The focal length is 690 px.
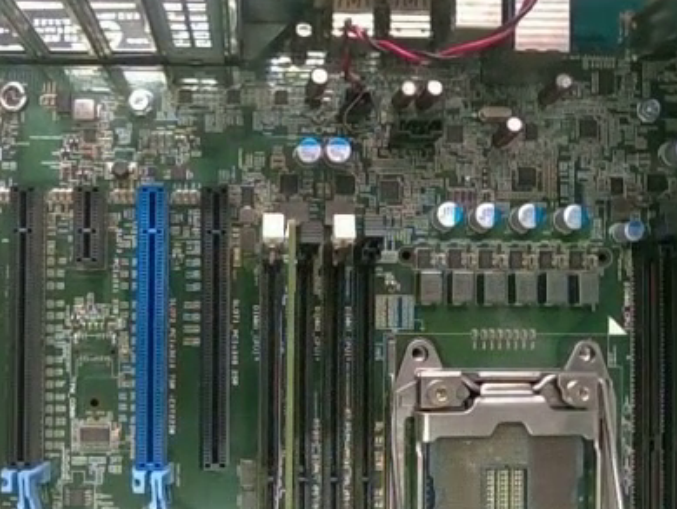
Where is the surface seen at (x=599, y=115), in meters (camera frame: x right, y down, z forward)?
(0.088, -0.046, 0.250)

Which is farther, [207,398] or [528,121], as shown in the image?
[528,121]

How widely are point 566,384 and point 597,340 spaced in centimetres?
2.0

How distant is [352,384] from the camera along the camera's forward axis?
22.7 cm

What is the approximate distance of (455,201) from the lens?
0.24 metres

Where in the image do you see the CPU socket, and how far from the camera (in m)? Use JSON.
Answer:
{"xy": [500, 488], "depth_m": 0.229}

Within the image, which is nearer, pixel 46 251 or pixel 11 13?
pixel 11 13

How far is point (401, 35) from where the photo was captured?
22.7 centimetres

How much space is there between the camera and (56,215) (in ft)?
0.72

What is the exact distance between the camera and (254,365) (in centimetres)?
22.5

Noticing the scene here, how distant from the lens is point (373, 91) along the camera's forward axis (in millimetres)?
239

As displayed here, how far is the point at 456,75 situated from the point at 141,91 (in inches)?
4.19

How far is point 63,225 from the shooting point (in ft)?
0.72

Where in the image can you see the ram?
(291, 408)

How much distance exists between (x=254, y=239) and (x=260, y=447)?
0.225 ft

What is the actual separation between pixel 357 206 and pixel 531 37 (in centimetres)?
7.2

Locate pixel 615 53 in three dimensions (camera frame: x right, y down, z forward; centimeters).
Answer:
(9.3, -6.8, 25.3)

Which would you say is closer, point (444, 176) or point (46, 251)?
point (46, 251)

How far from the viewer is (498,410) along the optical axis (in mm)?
226
